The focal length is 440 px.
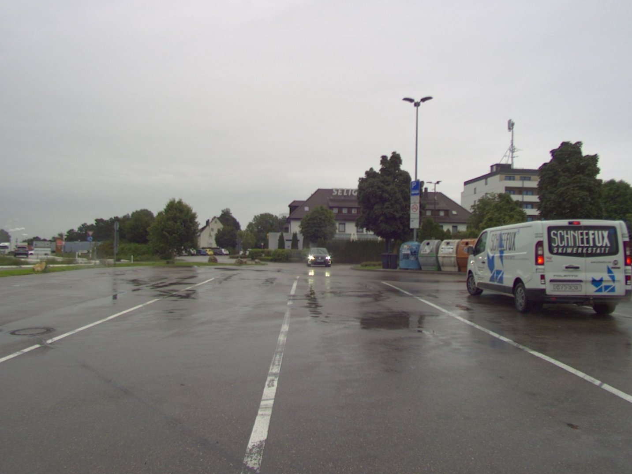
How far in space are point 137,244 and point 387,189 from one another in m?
47.5

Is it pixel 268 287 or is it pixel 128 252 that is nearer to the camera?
pixel 268 287

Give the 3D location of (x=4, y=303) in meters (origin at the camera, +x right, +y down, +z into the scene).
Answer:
(-7.50, 1.55, 10.28)

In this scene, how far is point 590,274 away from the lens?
8537 millimetres

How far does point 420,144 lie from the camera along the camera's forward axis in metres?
26.9

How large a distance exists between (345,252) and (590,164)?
3271 centimetres

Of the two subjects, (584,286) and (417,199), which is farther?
(417,199)

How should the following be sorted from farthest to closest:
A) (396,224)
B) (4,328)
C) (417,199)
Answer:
1. (396,224)
2. (417,199)
3. (4,328)

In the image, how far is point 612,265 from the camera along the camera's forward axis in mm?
8518

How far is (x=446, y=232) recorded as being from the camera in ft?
86.3

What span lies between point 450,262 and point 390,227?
20.1 ft

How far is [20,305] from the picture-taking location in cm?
1002

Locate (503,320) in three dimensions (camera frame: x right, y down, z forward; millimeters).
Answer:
(4550, 1974, 10911)

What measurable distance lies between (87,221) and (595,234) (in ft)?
205

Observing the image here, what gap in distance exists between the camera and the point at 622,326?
8.08 m

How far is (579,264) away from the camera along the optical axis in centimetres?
858

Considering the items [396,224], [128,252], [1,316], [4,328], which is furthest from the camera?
[128,252]

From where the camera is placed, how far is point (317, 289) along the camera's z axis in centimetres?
1484

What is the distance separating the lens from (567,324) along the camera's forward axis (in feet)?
28.0

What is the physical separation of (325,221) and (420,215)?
32381mm

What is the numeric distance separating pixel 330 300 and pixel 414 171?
57.1 ft

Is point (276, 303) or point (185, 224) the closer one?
point (276, 303)

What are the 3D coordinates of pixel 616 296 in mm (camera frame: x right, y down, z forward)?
(5551, 1080, 8418)
